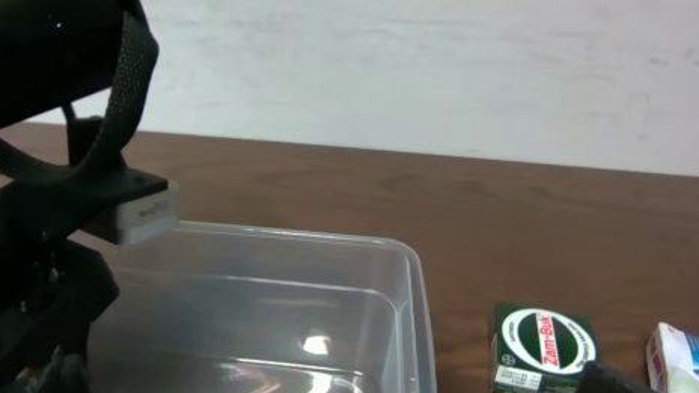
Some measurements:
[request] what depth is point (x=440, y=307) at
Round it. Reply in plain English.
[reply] 36 cm or so.
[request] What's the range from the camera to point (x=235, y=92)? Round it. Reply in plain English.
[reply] It's 59 cm away.
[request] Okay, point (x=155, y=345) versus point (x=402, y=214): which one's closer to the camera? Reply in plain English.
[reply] Point (x=155, y=345), I think.
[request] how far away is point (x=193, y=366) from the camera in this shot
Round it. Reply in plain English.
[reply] It's 30 cm away.
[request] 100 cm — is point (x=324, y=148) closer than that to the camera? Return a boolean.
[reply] true
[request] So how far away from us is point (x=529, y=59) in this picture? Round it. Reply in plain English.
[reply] 53 cm, roughly.
